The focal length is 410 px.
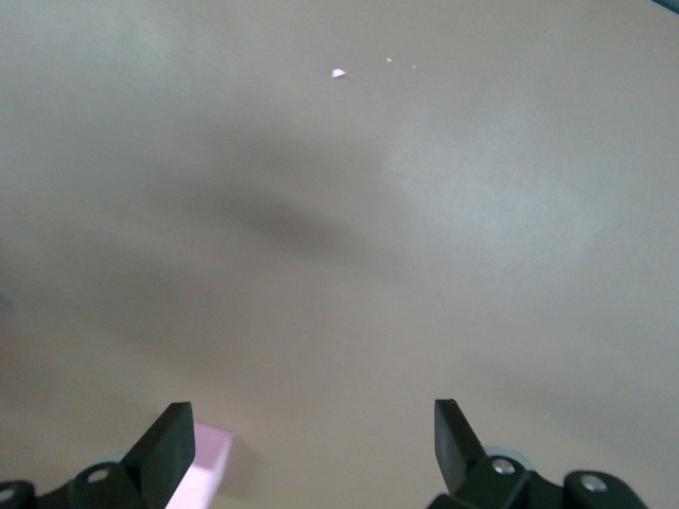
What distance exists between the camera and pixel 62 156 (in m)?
0.40

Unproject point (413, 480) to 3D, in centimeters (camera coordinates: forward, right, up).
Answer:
(44.6, 7.8, -24.6)

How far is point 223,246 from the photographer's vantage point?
1.342 feet

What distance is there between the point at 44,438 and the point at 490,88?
0.61 m

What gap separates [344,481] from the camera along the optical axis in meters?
0.45

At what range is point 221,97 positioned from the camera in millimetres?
379

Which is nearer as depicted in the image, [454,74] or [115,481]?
[115,481]

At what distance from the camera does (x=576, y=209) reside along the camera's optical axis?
376 mm

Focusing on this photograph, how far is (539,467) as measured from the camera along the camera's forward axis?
432mm

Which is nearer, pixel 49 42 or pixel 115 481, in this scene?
pixel 115 481

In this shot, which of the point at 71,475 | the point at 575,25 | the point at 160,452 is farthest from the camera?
the point at 71,475

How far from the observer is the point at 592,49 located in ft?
1.14

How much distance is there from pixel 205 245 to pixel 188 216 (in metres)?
0.03

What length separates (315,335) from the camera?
42.1 centimetres

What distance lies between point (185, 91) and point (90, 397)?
34.8cm

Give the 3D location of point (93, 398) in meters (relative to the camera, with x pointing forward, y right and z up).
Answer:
(0.456, -0.278, -0.159)

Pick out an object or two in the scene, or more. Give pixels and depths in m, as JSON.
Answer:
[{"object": "pink block", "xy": [202, 468], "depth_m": 0.394}]

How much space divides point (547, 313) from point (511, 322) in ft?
0.12
